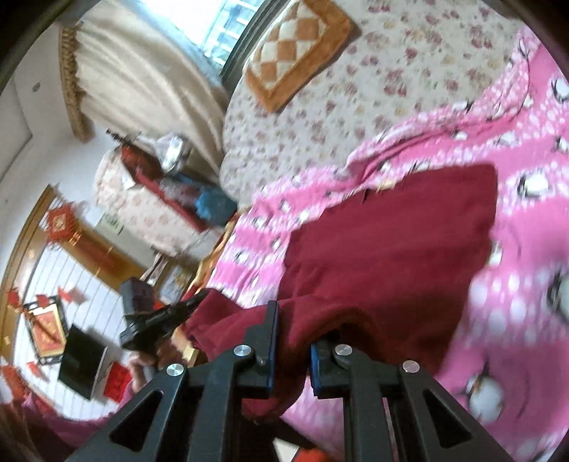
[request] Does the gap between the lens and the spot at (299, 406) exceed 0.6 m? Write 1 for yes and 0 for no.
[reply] 0
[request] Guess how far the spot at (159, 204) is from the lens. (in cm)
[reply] Approximately 145.7 cm.
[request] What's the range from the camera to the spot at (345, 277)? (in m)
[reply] About 0.297 m.
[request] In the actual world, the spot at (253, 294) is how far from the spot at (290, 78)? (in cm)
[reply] I'd say 60.5 cm.
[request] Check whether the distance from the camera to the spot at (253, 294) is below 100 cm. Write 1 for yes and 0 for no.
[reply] 1
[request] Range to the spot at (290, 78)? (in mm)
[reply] It's 459 mm away.
